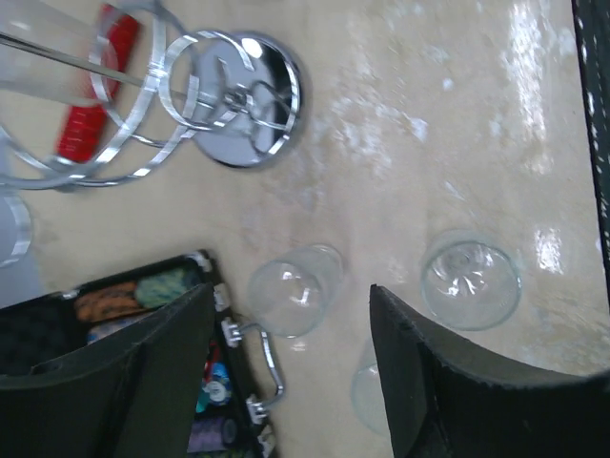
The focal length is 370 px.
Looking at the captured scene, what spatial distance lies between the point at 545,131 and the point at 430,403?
34.4 centimetres

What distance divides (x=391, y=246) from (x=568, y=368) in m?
0.21

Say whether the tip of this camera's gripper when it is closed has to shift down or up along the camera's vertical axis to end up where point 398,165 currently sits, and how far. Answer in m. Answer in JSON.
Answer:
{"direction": "up", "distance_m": 0.092}

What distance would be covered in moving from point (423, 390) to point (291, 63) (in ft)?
1.20

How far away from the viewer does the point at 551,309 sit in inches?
13.91

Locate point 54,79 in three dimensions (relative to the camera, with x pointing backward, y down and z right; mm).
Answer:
(-282, -117, -197)

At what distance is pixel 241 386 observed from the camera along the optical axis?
1.396ft

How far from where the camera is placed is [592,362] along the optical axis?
13.74 inches

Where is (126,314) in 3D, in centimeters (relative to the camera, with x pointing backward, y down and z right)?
(-45.3, 10.1, -22.7)

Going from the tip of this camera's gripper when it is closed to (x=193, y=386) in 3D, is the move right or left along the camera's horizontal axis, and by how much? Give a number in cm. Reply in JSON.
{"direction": "left", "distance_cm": 3.0}

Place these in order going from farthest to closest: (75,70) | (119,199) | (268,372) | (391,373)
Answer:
(119,199)
(268,372)
(75,70)
(391,373)

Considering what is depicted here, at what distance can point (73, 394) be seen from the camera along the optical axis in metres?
0.06

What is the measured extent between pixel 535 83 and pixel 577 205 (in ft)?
0.39

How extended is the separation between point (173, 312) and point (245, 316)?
1.157 ft

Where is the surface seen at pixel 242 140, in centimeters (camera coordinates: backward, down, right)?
(-40.3, -9.9, -7.4)

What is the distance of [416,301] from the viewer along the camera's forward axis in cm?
38.9

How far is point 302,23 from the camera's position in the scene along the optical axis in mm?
384

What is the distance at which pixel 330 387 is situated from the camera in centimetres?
43.1

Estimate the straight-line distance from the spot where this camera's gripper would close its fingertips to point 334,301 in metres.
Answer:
0.27

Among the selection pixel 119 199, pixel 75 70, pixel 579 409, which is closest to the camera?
pixel 579 409

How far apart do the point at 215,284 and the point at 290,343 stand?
0.363 feet

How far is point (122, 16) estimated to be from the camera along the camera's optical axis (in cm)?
40.9

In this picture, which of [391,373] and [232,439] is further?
[232,439]

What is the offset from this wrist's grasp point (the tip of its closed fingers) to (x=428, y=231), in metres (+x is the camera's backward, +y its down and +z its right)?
(-0.228, -0.025, 0.127)

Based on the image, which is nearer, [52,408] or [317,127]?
[52,408]

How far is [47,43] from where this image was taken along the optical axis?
25.5 cm

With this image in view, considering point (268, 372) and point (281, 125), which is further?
point (268, 372)
